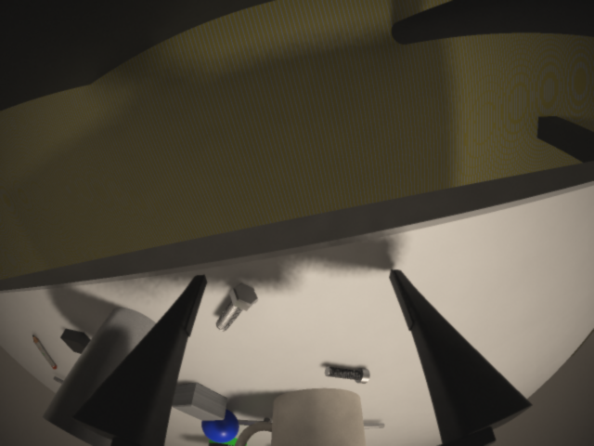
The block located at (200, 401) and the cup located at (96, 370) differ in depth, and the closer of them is the cup.
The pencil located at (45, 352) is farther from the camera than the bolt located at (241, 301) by 102 mm.
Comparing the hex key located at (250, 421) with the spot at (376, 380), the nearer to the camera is the spot at (376, 380).
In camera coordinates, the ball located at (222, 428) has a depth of 213 mm.
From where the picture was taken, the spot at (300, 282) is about 132 mm away.
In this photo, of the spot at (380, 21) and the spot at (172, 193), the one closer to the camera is the spot at (380, 21).
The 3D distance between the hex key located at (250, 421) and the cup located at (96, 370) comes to 240 mm.
